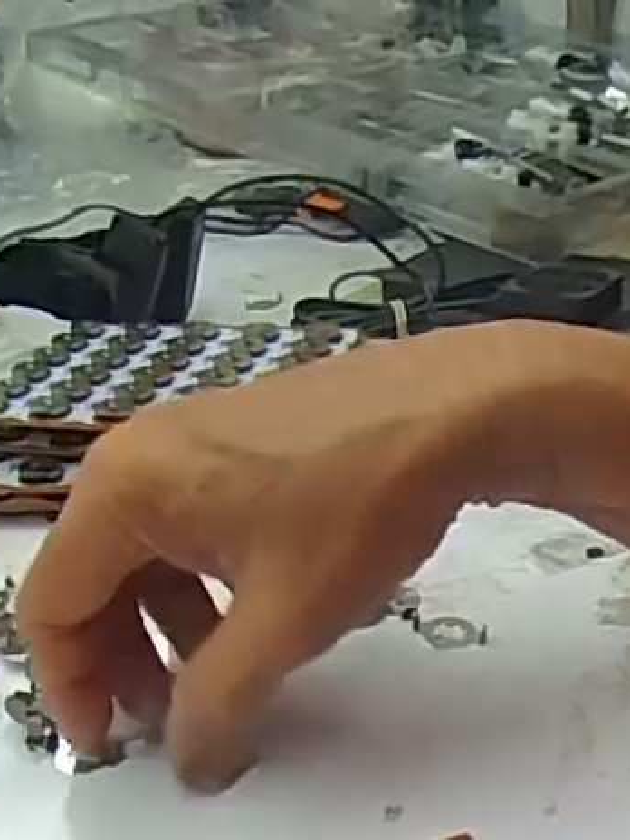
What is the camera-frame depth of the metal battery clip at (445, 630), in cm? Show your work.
Edges: (413, 631), (487, 632)
Physical size across the view ≈ 2.3 cm
Size in pixels = √((487 - 413)² + (632 - 631)²) = 74 px
Focal length ≈ 1080 px
Distance from the camera = focal length · physical size / size in pixels = 1080 · 2.3 / 74 = 33.6 cm
